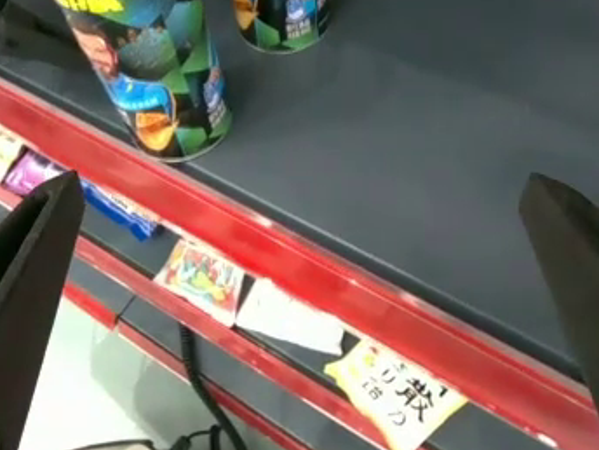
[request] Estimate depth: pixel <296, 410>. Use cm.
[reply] 107.0
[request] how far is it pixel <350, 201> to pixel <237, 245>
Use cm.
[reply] 7.3
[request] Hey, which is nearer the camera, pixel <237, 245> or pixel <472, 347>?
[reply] pixel <472, 347>
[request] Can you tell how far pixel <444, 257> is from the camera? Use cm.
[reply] 30.4
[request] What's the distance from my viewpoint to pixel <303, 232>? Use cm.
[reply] 31.9
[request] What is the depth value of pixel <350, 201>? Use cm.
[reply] 32.5
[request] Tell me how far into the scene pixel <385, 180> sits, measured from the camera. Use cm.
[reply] 32.9
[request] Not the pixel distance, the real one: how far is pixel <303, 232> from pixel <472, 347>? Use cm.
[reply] 10.4
